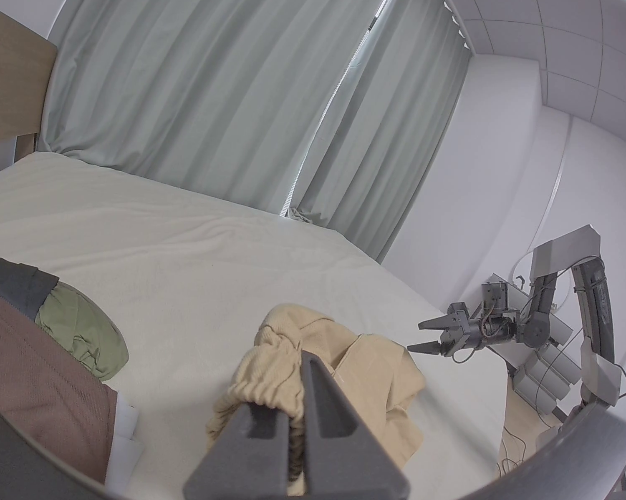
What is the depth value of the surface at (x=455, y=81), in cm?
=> approx. 163.3cm
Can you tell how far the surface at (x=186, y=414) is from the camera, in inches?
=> approx. 7.4in
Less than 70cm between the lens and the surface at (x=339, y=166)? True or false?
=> false
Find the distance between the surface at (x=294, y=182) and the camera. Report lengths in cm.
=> approx. 135.0cm
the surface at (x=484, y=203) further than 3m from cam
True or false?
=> false
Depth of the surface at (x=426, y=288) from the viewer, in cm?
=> approx. 204.4cm
